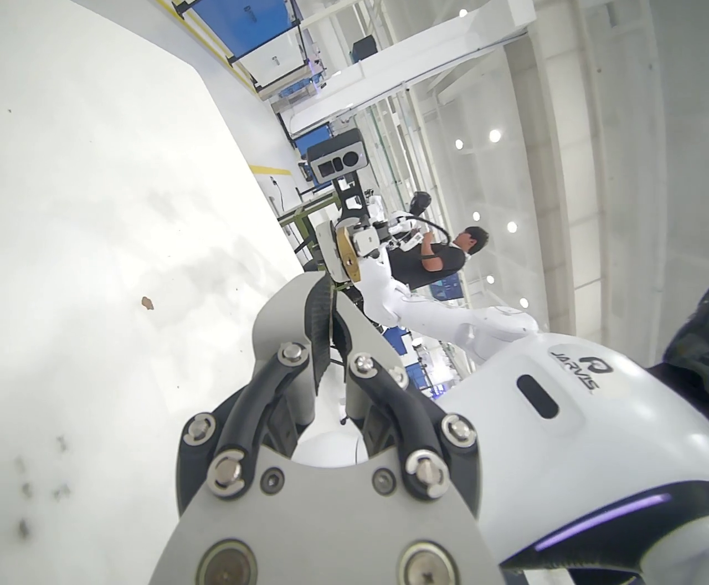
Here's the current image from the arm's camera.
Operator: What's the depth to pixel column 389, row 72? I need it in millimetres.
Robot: 3545 millimetres
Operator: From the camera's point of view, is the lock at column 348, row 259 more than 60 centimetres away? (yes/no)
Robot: no
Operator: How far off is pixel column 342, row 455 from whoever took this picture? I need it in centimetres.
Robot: 40.9 centimetres
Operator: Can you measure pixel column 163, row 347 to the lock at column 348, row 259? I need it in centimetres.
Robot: 19.5 centimetres
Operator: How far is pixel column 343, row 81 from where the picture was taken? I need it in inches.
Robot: 149.6 inches
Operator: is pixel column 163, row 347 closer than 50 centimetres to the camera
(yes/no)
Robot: yes
